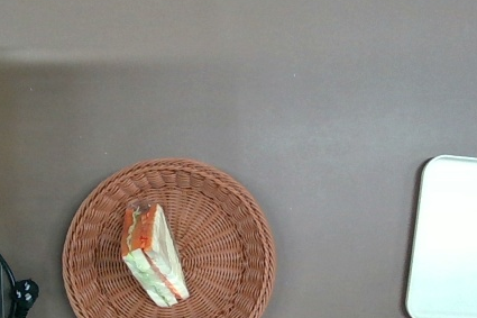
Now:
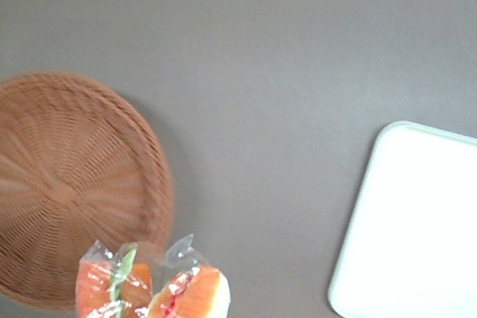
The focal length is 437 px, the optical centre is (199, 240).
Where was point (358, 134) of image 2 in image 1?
[405, 169]
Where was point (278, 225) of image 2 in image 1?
[354, 255]
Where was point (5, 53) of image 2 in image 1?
[101, 147]
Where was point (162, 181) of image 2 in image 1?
[264, 235]
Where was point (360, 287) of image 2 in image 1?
[429, 295]
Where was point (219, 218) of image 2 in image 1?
[304, 258]
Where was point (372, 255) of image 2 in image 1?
[433, 266]
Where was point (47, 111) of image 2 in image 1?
[149, 192]
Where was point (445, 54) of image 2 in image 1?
[459, 97]
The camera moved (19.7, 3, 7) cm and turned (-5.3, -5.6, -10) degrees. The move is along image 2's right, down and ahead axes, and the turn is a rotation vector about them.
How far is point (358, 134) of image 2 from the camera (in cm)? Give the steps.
Same point in image 1: (405, 169)
Lens distortion: small
Without the rotation = (405, 169) rotated by (5.3, 5.6, 10) degrees = (477, 166)
Shift in x = 477 − 358 = 119 px
Pixels from centre = 477 − 199 = 278 px
Depth = (focal length × move right − pixels from centre × move ahead) / shift = (437 × 19.7 − 278 × 7) / 119 = (8608.9 − 1946) / 119 = 6662.9 / 119 = 56.0 cm
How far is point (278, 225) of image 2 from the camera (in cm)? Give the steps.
Same point in image 1: (354, 255)
Lens distortion: small
Without the rotation = (354, 255) rotated by (5.3, 5.6, 10) degrees = (402, 246)
Shift in x = 402 − 278 = 124 px
Pixels from centre = 402 − 199 = 203 px
Depth = (focal length × move right − pixels from centre × move ahead) / shift = (437 × 19.7 − 203 × 7) / 124 = (8608.9 − 1421) / 124 = 7187.9 / 124 = 58.0 cm
